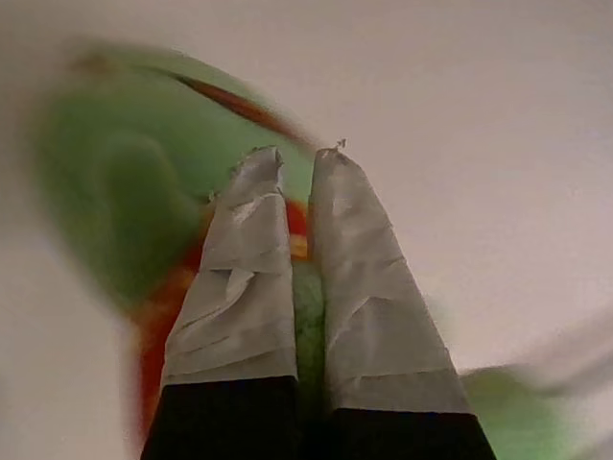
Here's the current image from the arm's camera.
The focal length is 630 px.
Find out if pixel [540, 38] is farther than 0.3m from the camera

Yep

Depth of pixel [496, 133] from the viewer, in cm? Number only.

53.5

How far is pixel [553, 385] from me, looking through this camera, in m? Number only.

0.486

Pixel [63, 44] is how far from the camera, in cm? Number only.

42.4

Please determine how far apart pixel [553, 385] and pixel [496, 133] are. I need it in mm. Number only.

202

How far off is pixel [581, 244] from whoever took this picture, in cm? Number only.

53.1

